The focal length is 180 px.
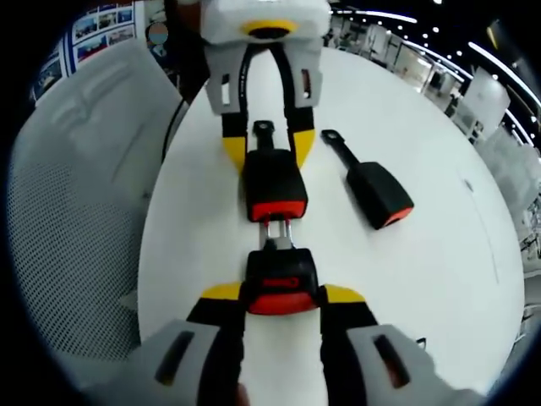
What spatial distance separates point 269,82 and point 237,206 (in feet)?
1.11

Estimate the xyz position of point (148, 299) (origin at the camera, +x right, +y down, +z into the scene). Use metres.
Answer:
(-0.112, 0.082, 0.111)

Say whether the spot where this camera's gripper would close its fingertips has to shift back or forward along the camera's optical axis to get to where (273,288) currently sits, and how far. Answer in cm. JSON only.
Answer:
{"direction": "back", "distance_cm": 1.9}

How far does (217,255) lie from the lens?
0.462 ft

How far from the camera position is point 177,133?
0.23 m

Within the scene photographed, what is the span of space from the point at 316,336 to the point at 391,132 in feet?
1.16

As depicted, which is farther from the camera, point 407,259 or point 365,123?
point 365,123

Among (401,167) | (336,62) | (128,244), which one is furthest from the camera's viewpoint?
(336,62)

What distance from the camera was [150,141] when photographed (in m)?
0.20

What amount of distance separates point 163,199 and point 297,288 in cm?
15.9

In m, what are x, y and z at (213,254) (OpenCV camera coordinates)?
(-0.053, 0.040, 0.141)

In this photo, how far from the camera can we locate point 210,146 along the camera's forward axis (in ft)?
0.69

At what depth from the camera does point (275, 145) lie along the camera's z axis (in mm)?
214

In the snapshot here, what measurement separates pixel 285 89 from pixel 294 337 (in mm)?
203

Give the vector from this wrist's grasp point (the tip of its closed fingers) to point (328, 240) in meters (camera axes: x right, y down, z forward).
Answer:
(0.043, -0.032, 0.029)

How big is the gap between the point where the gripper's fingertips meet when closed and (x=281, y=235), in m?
0.05

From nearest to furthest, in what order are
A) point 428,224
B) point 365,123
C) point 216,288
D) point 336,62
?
point 216,288 → point 428,224 → point 365,123 → point 336,62

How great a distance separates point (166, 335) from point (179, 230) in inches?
4.57

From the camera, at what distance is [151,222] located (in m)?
0.15

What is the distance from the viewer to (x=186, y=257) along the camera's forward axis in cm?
13.7

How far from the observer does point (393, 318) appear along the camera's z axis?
0.376 ft

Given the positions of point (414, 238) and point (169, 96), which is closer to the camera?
point (414, 238)

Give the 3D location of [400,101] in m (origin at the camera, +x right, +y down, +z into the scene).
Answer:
(0.419, -0.354, 0.414)

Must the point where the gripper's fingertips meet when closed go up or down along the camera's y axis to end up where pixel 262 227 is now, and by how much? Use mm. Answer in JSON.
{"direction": "up", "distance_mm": 44}

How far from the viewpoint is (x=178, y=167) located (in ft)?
0.62

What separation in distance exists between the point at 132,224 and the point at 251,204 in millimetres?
153

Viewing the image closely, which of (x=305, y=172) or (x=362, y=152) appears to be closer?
(x=305, y=172)
